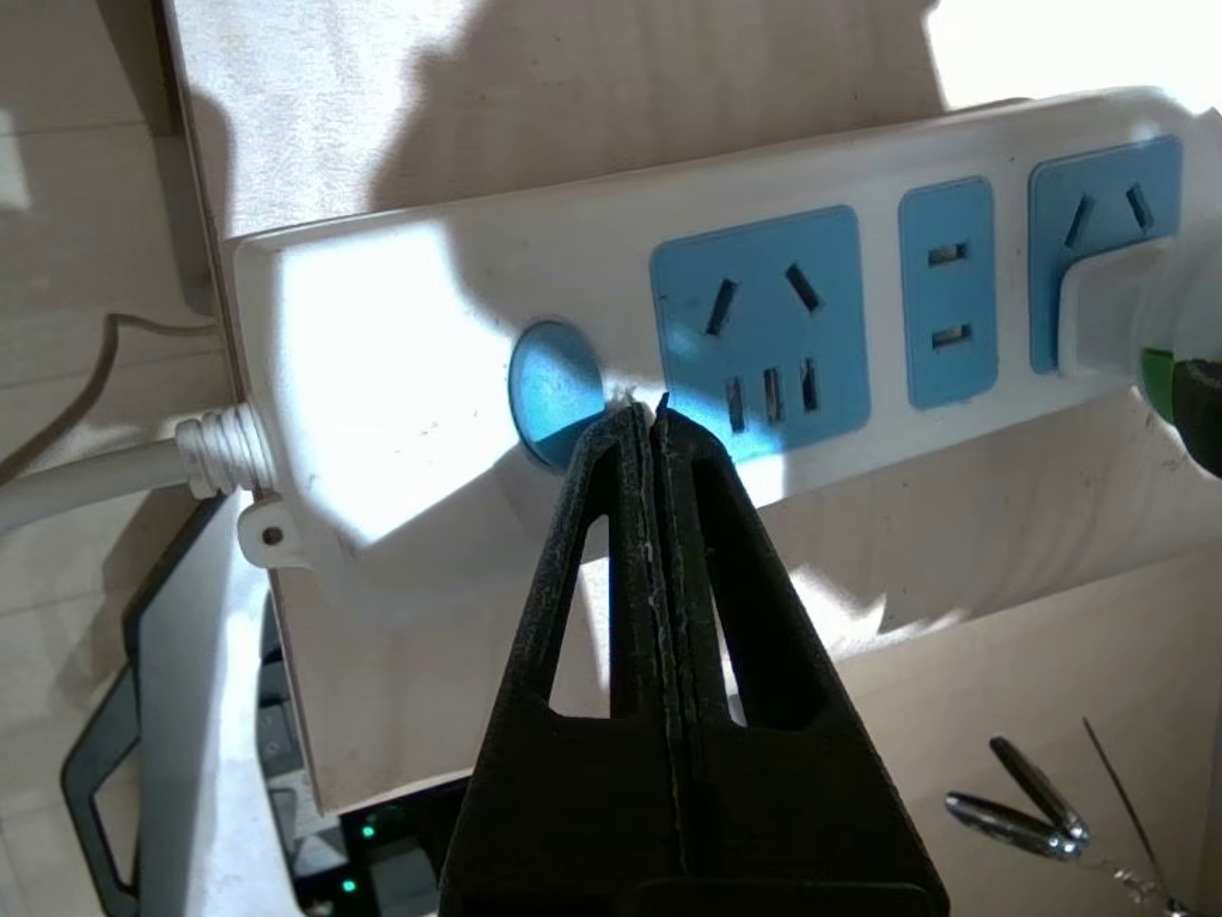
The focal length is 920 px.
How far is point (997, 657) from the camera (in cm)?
136.0
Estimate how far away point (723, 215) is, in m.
0.131
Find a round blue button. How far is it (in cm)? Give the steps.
Location: (557, 388)
Endpoints: (509, 407), (603, 384)
Size in pixels = sqrt((603 - 509)**2 + (407 - 384)**2) = 97 px
Physical size ~ 1.4 cm
Distance = focal length * physical size / size in pixels = 920 * 1.4 / 97 = 13.3 cm
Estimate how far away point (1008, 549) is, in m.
0.211
